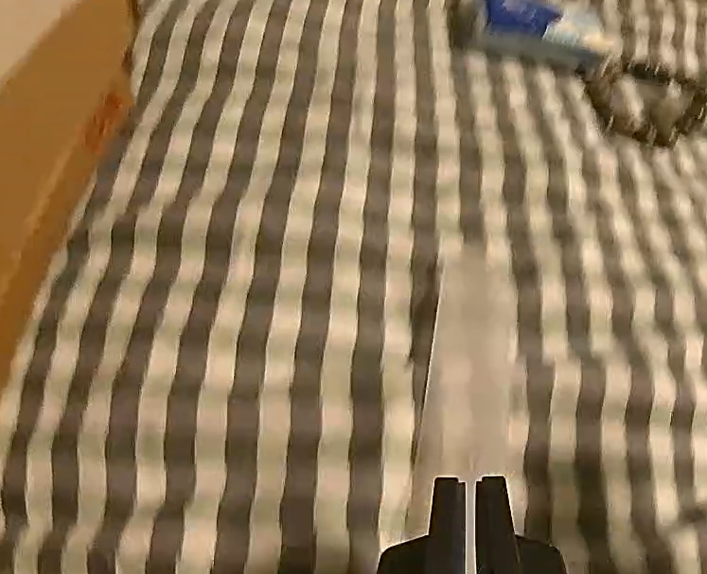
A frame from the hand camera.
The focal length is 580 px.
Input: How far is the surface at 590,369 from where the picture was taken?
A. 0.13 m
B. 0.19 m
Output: B. 0.19 m
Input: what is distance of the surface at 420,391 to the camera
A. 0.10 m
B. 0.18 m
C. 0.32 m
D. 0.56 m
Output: B. 0.18 m
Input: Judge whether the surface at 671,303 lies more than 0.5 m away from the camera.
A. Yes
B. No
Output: B. No
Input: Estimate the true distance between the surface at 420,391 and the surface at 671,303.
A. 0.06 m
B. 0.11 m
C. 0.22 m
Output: B. 0.11 m
